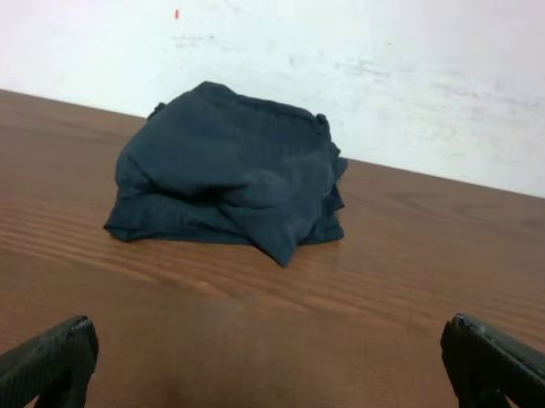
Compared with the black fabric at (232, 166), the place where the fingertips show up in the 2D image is lower.
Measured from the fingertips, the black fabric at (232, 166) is 26.3 centimeters away.
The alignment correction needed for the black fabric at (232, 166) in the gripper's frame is 3.7 centimeters left and 4.8 centimeters down.
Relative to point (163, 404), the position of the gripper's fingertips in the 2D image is higher.
